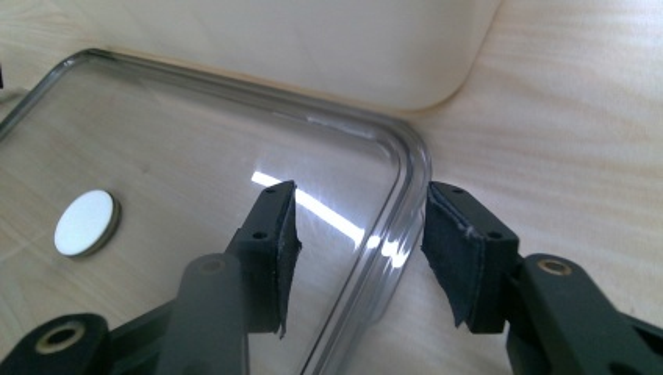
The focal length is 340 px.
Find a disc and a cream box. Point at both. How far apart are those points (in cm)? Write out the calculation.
Disc: at (83, 224), depth ~ 16.9 cm
Cream box: at (313, 47), depth ~ 13.6 cm
Offset in the image plane ~ 13.9 cm
Depth offset = 16.9 - 13.6 = 3.3 cm
Total distance = sqrt(offset in the image plane**2 + depth offset**2) = sqrt(13.9**2 + 3.3**2) = 14.3 cm
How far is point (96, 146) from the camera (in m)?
0.21
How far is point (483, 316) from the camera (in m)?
0.07
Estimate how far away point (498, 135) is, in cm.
13.6
